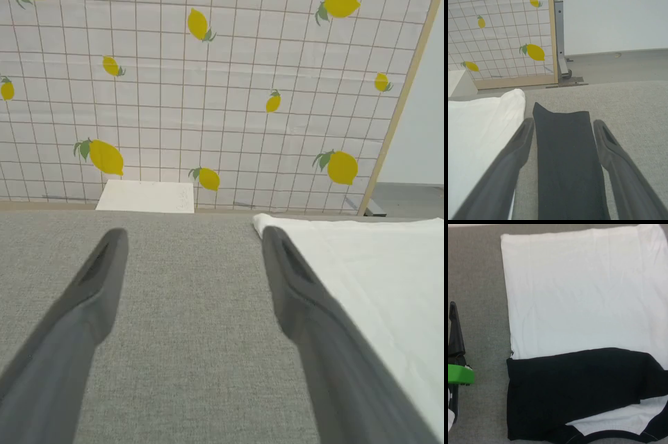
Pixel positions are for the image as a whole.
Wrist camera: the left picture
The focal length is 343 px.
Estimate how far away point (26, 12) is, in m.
0.67
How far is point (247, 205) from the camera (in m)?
0.92
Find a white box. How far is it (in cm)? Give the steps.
Location: (147, 196)
Edges: (101, 194), (193, 198)
Size in pixels = √((193 − 101)² + (198 − 194)²) = 92 px
Actual size ≈ 22.0 cm
Distance from the camera = focal length × actual size / size in pixels = 343 × 22.0 / 92 = 82.0 cm
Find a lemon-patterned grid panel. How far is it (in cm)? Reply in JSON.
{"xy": [127, 81], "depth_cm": 74.8}
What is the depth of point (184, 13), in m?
0.68
